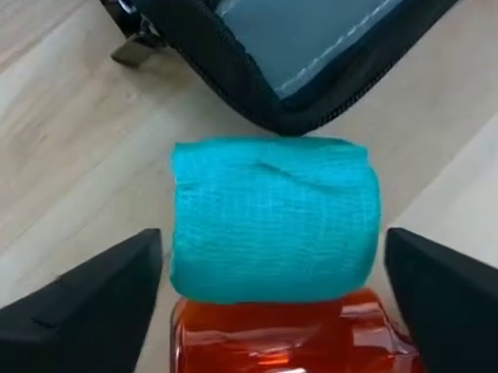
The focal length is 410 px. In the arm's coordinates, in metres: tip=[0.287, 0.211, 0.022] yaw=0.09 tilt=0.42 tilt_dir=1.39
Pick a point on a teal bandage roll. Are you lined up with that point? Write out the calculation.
Teal bandage roll: pixel (277, 197)
Where the gripper would land: (278, 242)
Offset right in the picture ≈ -0.003 m
Offset up in the picture ≈ 0.012 m
Picture right, in the arm's axes = (cos(yaw), sin(yaw)) = (cos(0.09), sin(0.09)) = (0.996, 0.090)
Picture up, in the arm's axes = (-sin(yaw), cos(yaw)) = (-0.090, 0.996)
Move = offset right * picture right + offset up * picture up = -0.003 * (0.996, 0.090) + 0.012 * (-0.090, 0.996) = (-0.004, 0.012) m
New position = tip + move = (0.287, 0.211) + (-0.004, 0.012) = (0.283, 0.223) m
Distance to move = sqrt((-0.004)^2 + 0.012^2) = 0.013 m
Lined up (within 0.02 m)? 0.013 < 0.02, so yes
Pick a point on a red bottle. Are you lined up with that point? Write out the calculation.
Red bottle: pixel (319, 349)
Where the gripper would land: (278, 242)
Offset right in the picture ≈ 0.013 m
Offset up in the picture ≈ -0.031 m
Picture right, in the arm's axes = (cos(yaw), sin(yaw)) = (cos(0.09), sin(0.09)) = (0.996, 0.090)
Picture up, in the arm's axes = (-sin(yaw), cos(yaw)) = (-0.090, 0.996)
Move = offset right * picture right + offset up * picture up = 0.013 * (0.996, 0.090) + (-0.031) * (-0.090, 0.996) = (0.016, -0.030) m
New position = tip + move = (0.287, 0.211) + (0.016, -0.030) = (0.303, 0.181) m
Distance to move = sqrt(0.016^2 + (-0.030)^2) = 0.034 m
Lined up (within 0.02 m)? 0.034 >= 0.02, so no
